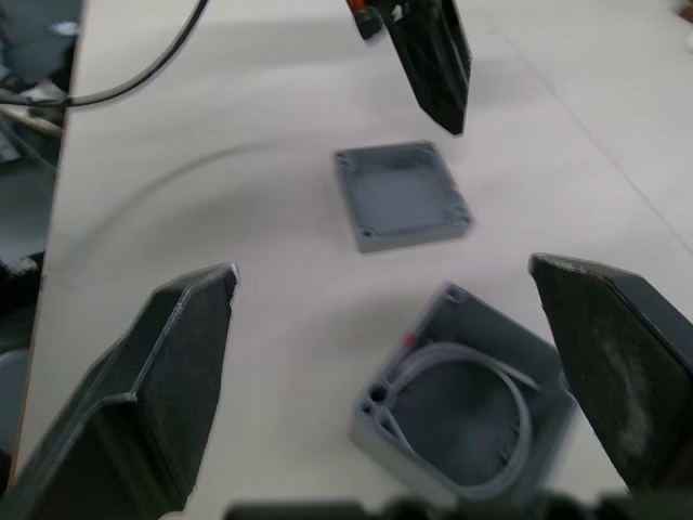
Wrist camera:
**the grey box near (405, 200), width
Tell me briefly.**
The grey box near (405, 200): about 2.8 in.

